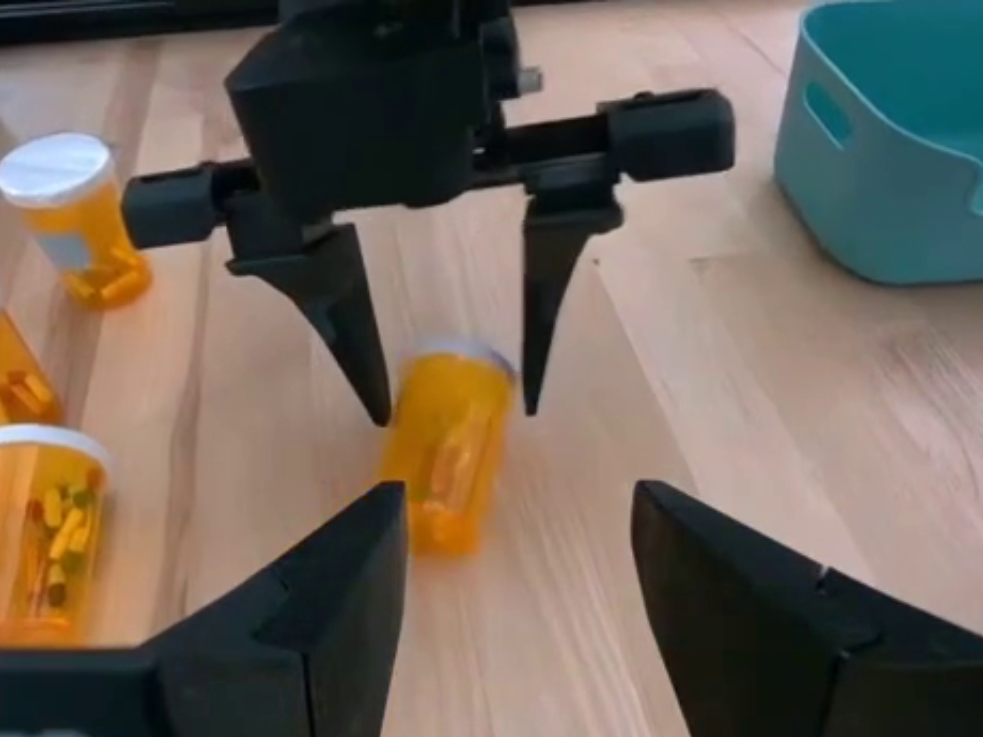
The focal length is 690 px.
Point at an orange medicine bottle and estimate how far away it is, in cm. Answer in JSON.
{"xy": [445, 434], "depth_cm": 23.3}
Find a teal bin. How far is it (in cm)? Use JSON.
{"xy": [934, 157], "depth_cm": 26.6}
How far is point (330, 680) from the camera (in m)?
0.06
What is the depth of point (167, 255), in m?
0.34
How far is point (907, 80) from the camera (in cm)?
37.4
